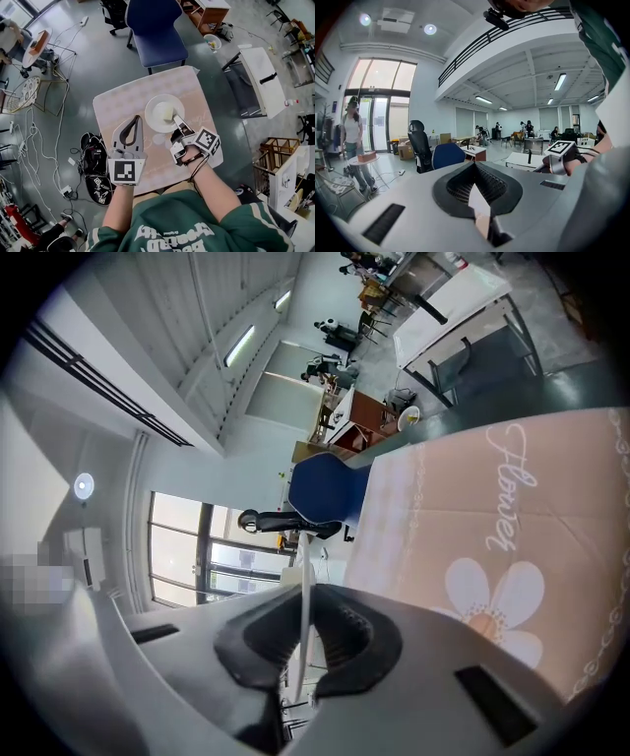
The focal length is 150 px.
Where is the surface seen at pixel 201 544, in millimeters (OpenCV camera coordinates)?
(-2854, 898, 3131)

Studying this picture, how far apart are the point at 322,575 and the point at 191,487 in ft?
11.095

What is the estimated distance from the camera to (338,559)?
5.819 feet

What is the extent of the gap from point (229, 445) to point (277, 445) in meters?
1.130

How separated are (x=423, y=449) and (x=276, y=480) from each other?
3327 mm

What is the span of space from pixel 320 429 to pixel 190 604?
5689mm

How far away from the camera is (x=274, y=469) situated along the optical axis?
3303mm

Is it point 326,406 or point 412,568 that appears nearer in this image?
point 412,568

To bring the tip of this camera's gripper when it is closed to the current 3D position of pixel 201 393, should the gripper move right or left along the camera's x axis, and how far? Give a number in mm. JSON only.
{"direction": "left", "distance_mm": 1827}

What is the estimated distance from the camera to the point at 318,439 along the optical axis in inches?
128.49

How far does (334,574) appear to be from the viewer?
1802mm

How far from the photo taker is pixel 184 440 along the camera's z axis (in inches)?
95.24

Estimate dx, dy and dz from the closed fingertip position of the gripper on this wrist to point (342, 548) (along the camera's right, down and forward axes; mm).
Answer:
(339, 442, 1641)

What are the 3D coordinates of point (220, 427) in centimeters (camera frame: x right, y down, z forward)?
(-218.1, -185.2, 284.9)

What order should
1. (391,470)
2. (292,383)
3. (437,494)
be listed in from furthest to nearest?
(292,383), (391,470), (437,494)

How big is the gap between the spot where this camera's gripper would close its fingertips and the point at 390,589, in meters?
0.231

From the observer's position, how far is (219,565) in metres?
3.290

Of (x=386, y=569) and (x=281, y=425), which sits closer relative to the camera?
(x=386, y=569)

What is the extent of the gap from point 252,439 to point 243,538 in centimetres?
242.3

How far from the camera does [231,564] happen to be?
339.6 centimetres

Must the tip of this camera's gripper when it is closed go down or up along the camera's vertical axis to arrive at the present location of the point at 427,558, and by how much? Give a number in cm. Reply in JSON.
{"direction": "down", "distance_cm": 2.7}

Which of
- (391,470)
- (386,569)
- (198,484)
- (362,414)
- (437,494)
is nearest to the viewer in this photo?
(437,494)

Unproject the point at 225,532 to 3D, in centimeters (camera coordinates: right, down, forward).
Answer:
(-223.2, 60.1, 335.6)

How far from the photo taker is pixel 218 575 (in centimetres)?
326.6

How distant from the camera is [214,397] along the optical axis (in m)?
2.087

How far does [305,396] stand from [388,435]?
328.1 cm

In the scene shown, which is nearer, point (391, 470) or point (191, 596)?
point (391, 470)
